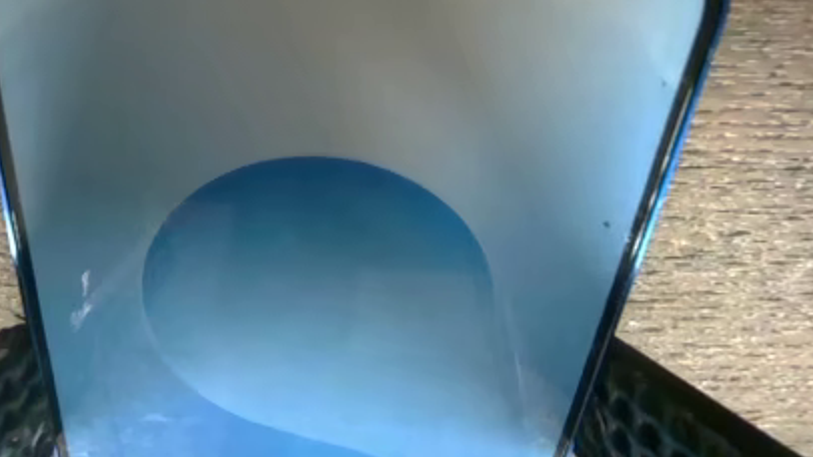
Question: gap between jaw tips and the phone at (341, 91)? (in m)
Answer: 0.054m.

